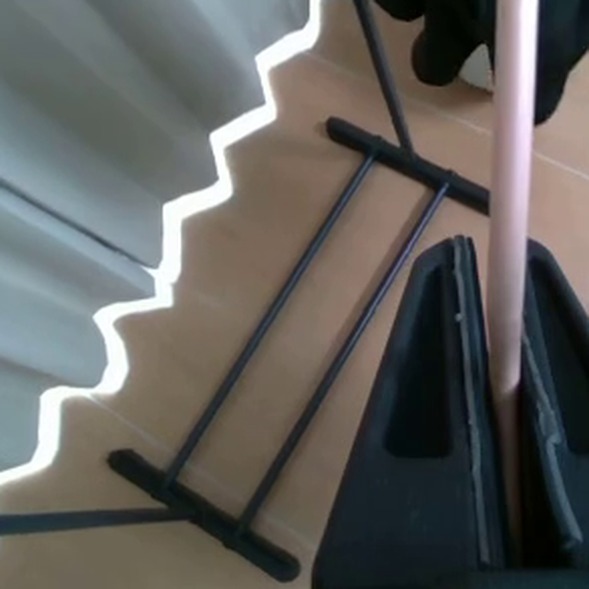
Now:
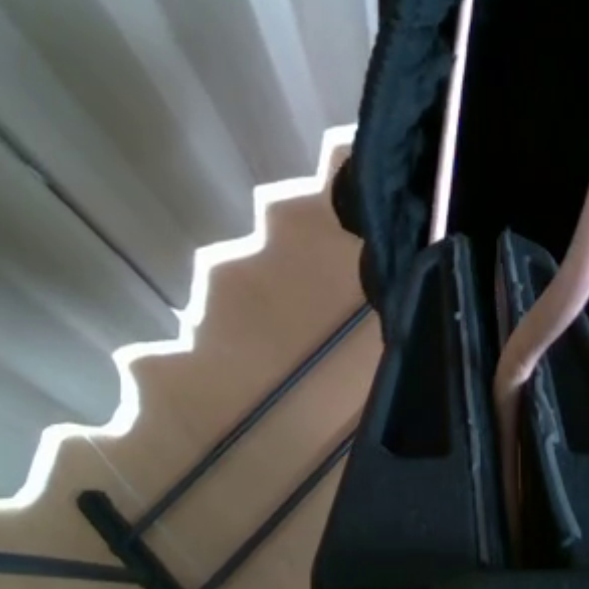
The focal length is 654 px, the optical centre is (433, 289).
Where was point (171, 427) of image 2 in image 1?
[176, 375]
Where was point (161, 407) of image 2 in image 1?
[156, 357]
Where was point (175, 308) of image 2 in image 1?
[149, 267]
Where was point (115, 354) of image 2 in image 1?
[96, 316]
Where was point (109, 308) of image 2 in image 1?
[81, 276]
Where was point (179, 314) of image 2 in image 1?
[154, 272]
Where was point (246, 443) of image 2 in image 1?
[251, 372]
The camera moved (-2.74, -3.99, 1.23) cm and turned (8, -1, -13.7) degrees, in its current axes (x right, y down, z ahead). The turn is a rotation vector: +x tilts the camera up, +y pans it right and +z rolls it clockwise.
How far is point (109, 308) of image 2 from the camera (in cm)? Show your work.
Match in image 1: (81, 276)
Lens distortion: small
Corrected for the turn = (81, 276) rotated by (-8, 1, 13.7) degrees = (98, 285)
Disparity in y = 285 - 308 = -23 px
Pixels from centre = 285 - 289 = -4 px
Depth = (focal length × move down - pixels from centre × move ahead) / disparity = (654 × (-3.99) - (-4) × 1.23) / (-23) = (-2609.46 - (-4.92)) / (-23) = -2604.54 / (-23) = 113.2 cm
